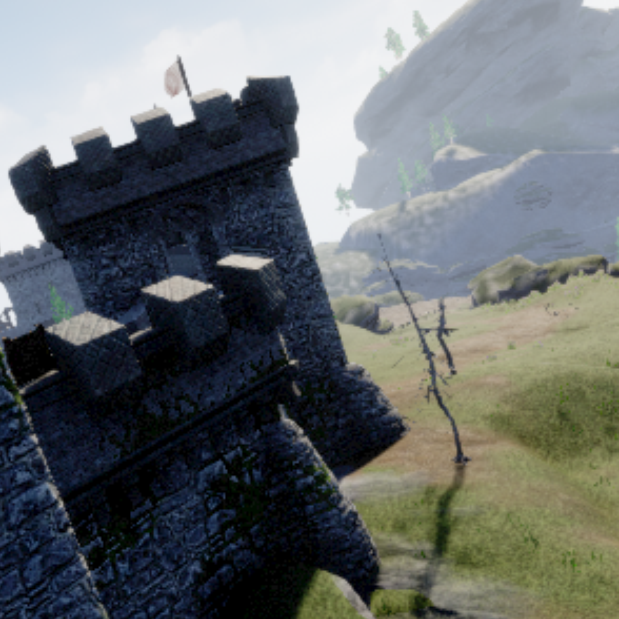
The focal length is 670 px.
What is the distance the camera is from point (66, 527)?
9.61 m

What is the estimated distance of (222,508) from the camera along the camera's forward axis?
18.3 metres

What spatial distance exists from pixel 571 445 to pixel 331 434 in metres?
8.95

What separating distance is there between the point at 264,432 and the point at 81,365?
22.8 feet

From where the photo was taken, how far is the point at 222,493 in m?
18.4

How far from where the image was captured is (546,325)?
52.8m

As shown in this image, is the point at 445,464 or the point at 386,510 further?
the point at 445,464

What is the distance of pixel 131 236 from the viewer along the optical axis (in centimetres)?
2681

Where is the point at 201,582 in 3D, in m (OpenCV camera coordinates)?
(-2.96, 7.36, 17.55)

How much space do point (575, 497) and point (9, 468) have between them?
63.1 ft

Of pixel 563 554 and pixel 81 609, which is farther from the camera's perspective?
pixel 563 554

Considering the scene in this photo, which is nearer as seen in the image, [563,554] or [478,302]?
[563,554]

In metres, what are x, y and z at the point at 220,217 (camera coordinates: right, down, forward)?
(-3.86, -3.74, 27.89)

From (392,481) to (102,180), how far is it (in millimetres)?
15713

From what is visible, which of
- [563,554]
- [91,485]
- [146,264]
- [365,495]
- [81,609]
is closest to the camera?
[81,609]

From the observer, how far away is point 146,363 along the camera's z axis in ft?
53.9

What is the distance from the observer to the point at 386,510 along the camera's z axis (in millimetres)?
23205

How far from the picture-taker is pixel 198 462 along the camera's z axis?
58.0ft

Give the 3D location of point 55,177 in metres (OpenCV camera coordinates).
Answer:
(-9.93, -5.14, 25.14)

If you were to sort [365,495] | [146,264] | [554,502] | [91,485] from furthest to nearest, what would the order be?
[146,264]
[365,495]
[554,502]
[91,485]

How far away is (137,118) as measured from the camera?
26.2 m

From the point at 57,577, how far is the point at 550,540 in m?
15.3

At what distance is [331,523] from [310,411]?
9.54m
